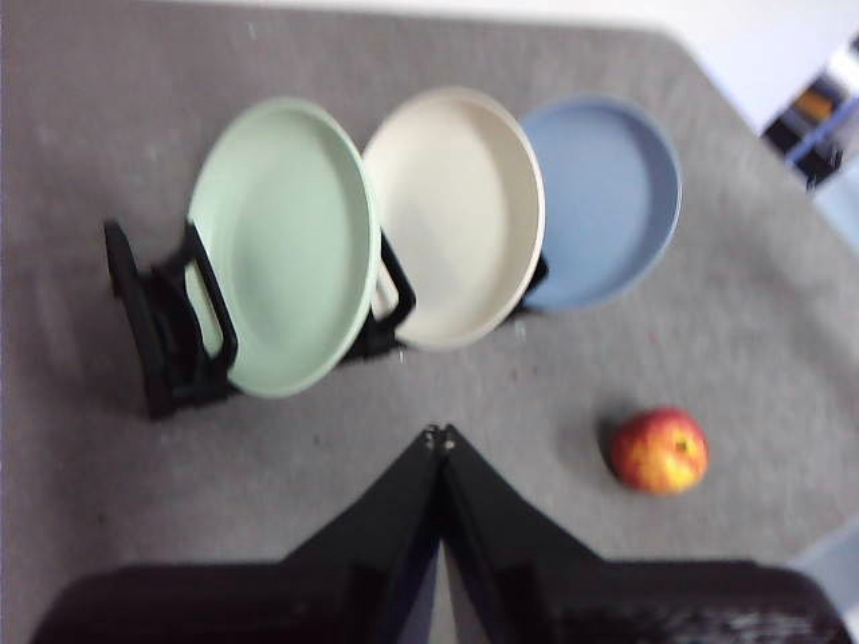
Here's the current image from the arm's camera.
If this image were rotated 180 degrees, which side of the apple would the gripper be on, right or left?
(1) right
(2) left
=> (1) right
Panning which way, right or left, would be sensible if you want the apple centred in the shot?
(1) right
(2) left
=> (1) right
